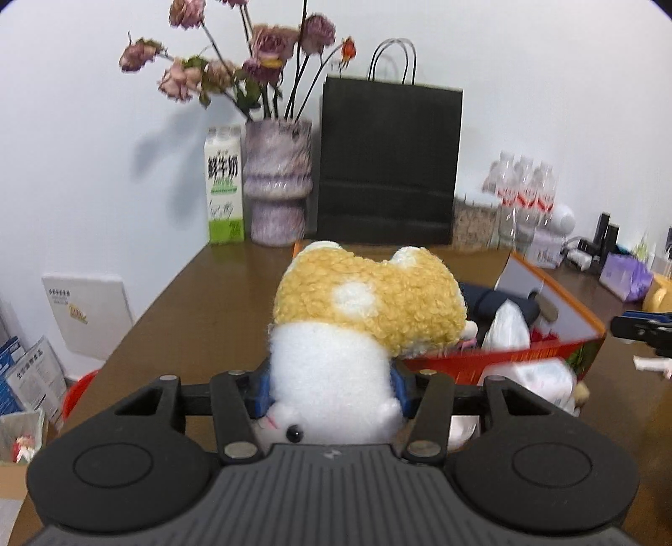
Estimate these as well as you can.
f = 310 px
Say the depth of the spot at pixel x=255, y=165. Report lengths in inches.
Maybe 21.0in.
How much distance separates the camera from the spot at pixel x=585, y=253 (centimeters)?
About 66.3cm.
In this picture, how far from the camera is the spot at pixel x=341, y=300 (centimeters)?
Close to 13.2cm.
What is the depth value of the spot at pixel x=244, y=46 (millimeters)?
I'd say 518mm.
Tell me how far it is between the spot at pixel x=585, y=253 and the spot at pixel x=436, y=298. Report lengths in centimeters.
approx 83.8cm
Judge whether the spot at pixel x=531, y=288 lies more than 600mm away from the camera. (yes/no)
no
